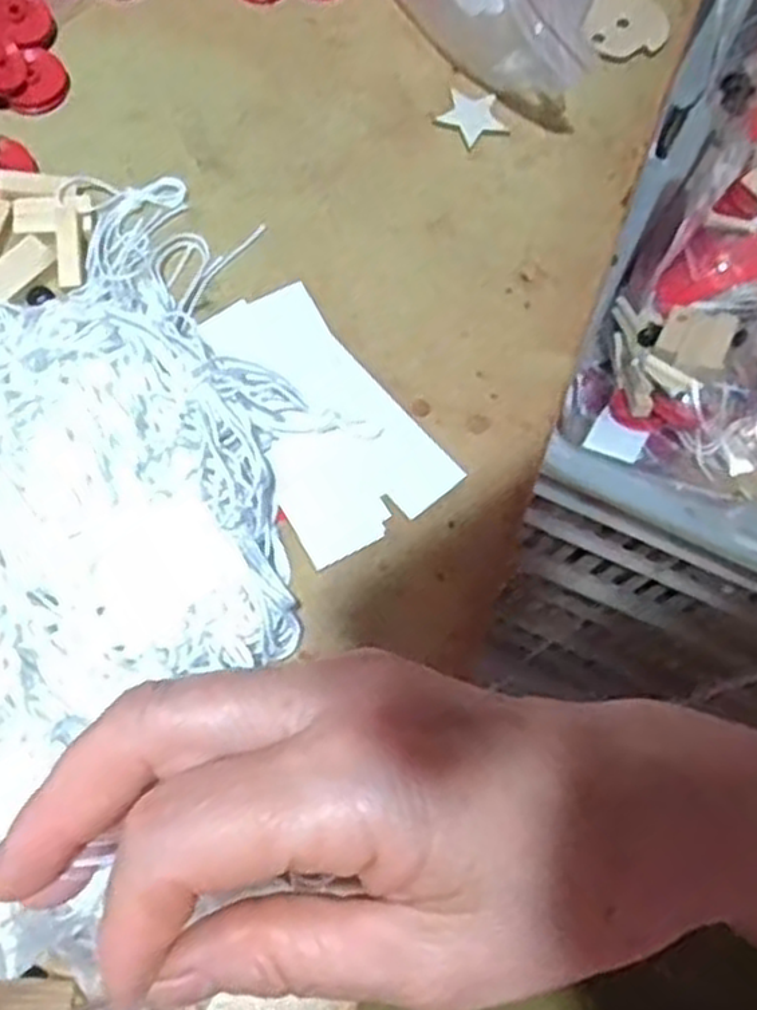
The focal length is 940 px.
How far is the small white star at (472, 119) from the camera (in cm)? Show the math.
Edges: (436, 123), (504, 123)
Actual span ~ 2.8 cm
Apparent span = 504 - 436 = 68 px
Distance from the camera = focal length * actual span / apparent span = 940 * 2.8 / 68 = 38.7 cm
